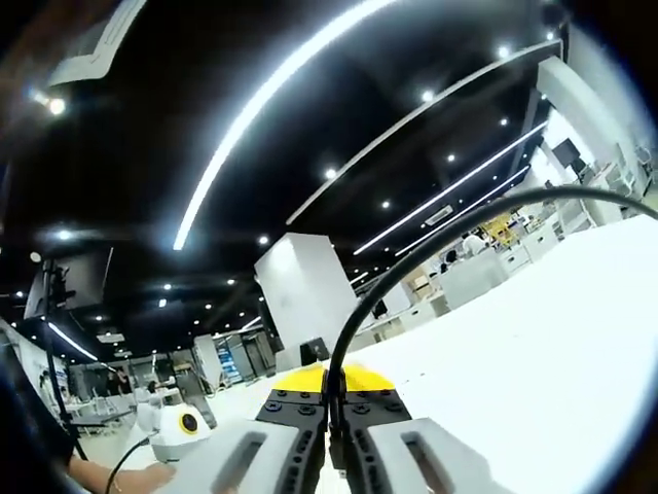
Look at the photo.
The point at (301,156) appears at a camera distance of 245 centimeters.
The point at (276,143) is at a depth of 213 centimeters.
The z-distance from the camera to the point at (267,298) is 346 centimeters.
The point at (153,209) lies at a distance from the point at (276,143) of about 174 centimeters.
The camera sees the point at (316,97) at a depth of 174 centimeters.
